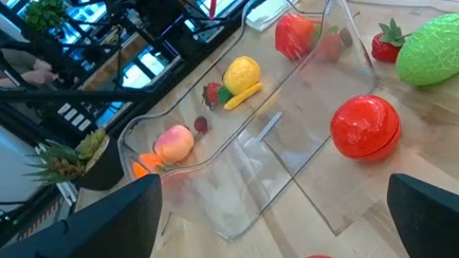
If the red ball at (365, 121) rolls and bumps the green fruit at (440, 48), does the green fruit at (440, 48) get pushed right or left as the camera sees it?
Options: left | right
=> right
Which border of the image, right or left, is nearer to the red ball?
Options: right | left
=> right
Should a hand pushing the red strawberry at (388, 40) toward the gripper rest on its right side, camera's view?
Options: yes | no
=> yes
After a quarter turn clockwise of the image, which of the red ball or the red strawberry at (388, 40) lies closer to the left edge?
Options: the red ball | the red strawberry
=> the red ball
